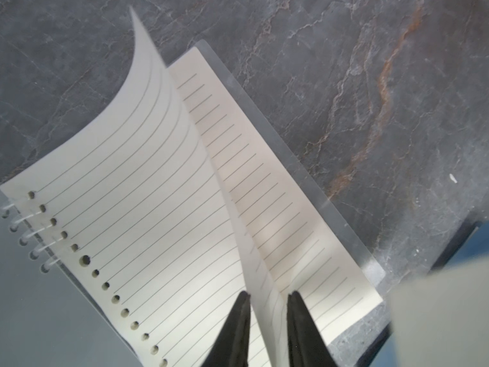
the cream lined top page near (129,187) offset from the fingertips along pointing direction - 61 mm.
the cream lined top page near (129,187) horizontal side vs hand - Left.
